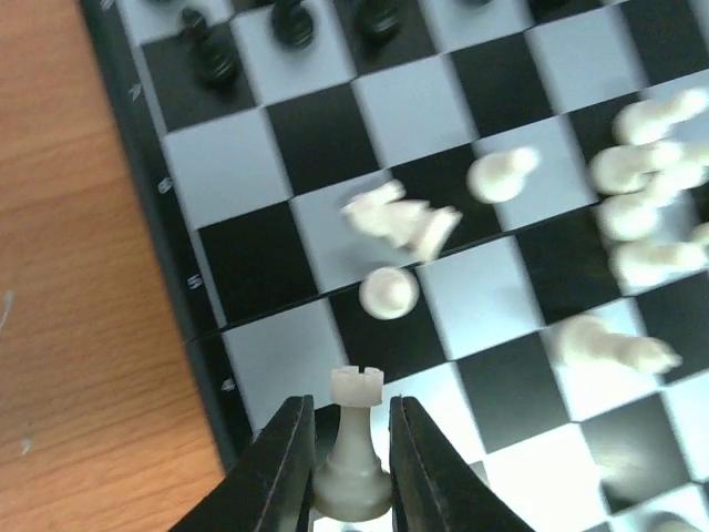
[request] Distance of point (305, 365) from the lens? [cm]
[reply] 13.3 cm
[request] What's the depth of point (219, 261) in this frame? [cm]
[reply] 13.4 cm
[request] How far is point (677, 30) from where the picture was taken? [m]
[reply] 0.150 m
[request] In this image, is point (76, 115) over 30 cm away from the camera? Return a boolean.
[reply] False
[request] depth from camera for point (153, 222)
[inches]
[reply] 5.3 in
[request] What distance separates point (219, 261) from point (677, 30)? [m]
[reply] 0.176 m
